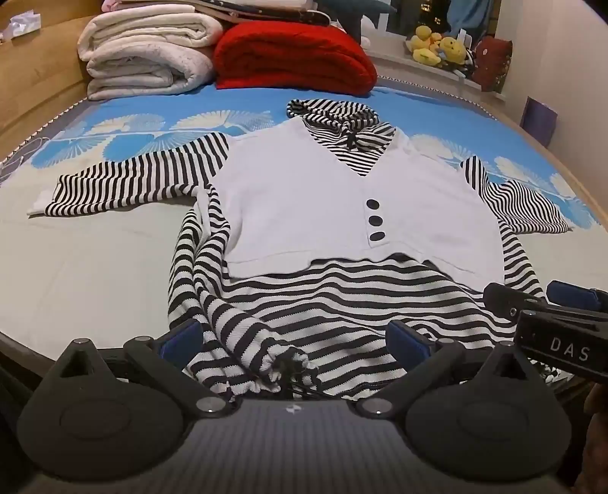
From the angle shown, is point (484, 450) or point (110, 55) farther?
point (110, 55)

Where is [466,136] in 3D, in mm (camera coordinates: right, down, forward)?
(560, -389, 756)

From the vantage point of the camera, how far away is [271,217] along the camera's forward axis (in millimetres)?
368

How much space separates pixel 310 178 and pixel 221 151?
0.171 metres

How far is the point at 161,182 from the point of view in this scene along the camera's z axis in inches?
15.93

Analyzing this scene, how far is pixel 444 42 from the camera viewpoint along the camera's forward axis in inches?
43.89

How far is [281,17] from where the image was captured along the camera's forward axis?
75.2cm

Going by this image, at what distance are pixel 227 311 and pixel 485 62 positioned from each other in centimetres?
186.4

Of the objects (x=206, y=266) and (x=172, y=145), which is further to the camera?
(x=172, y=145)

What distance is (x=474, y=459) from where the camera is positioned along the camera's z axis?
0.036 metres

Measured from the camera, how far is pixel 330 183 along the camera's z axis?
1.446ft

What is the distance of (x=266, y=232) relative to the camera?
0.345m

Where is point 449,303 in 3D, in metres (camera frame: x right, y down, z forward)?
(0.168, 0.054, 0.277)

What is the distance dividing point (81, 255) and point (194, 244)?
192 mm

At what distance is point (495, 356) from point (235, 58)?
1.027m

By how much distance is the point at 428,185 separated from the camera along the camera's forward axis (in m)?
0.473

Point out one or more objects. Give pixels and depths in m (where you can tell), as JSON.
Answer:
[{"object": "bunched striped hem", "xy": [266, 350]}, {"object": "red blanket", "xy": [293, 57], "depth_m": 0.780}]

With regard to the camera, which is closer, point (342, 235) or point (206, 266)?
point (206, 266)
